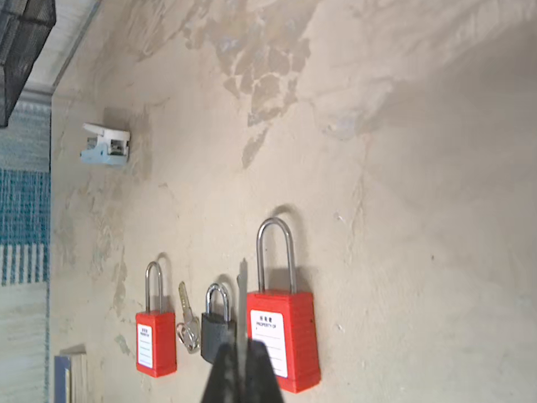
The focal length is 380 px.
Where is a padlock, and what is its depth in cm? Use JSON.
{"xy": [278, 310], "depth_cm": 20.8}
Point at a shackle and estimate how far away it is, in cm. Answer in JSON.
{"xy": [274, 220], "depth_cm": 24.0}
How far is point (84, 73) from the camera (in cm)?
60.8
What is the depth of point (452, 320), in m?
0.158
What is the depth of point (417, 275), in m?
0.171
